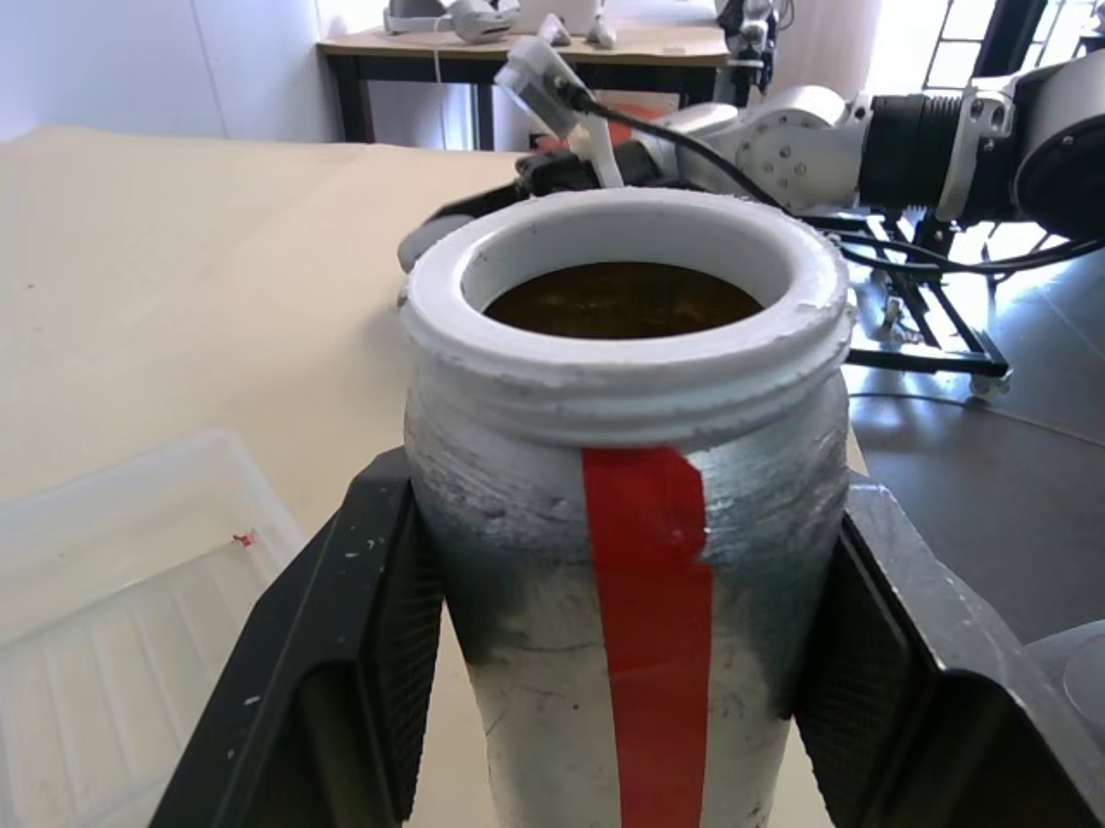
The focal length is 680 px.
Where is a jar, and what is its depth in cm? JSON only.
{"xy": [631, 499], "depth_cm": 5.7}
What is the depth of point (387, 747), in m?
0.067
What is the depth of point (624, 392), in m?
0.054
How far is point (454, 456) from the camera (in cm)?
6.3
